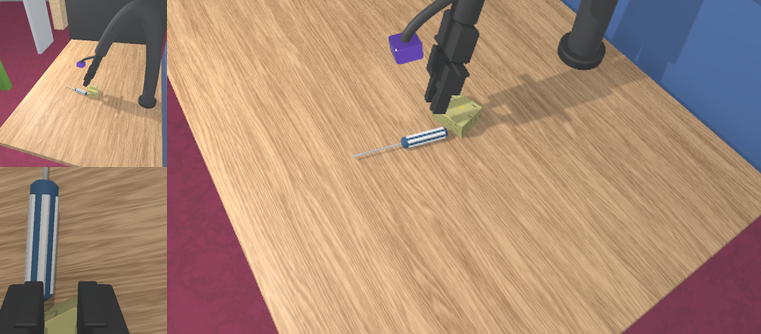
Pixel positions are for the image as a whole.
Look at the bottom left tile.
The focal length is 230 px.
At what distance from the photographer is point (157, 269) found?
6.21 inches

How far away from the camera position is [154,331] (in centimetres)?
16.1

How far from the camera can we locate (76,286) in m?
0.162

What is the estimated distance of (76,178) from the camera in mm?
157

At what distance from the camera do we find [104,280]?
6.32 inches

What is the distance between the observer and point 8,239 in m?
0.163

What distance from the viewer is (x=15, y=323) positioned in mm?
75

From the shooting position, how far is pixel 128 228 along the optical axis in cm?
15.7

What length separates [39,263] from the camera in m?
0.143
